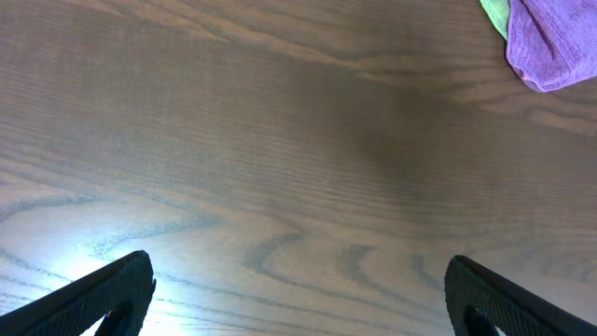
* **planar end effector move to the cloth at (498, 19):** right by 0.245 m, up by 0.083 m
